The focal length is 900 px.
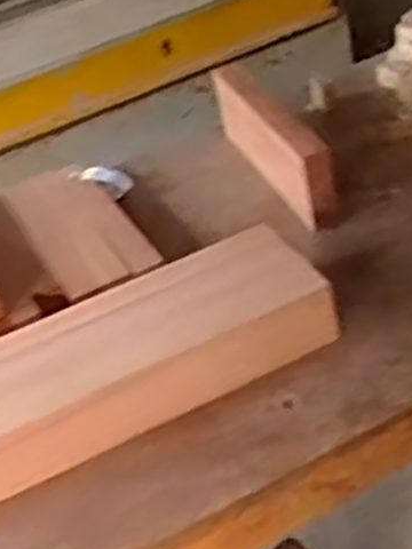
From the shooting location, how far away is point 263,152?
1.340 meters

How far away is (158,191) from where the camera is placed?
143.7cm

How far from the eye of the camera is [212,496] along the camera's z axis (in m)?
0.996

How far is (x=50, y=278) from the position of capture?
1289 mm

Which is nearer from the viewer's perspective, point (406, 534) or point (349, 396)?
point (349, 396)

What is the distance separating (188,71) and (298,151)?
128.7 cm

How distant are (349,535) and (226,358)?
71.6 centimetres

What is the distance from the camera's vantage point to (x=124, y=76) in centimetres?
245.2

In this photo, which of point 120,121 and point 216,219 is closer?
point 216,219

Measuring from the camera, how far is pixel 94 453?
3.367ft

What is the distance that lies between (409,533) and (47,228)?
33.41 inches

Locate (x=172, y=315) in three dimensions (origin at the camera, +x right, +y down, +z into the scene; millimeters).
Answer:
(-41, 48, 1099)

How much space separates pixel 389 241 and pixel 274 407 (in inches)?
12.47

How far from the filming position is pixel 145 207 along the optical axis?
1.466 meters

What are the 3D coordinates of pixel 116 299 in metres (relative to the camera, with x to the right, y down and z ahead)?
(-0.108, 0.029, 1.088)

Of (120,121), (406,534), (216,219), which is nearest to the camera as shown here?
(216,219)

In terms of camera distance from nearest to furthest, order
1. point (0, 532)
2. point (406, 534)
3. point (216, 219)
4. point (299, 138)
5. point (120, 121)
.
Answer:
point (0, 532)
point (299, 138)
point (216, 219)
point (406, 534)
point (120, 121)

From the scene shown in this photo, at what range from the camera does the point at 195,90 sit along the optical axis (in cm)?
241.7

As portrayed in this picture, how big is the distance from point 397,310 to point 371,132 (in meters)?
0.432

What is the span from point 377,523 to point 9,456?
83.5cm

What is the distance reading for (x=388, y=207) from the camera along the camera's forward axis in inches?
48.69

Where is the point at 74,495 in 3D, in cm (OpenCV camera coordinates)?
(-14.2, 23.9, 99.5)

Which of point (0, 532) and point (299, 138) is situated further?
point (299, 138)
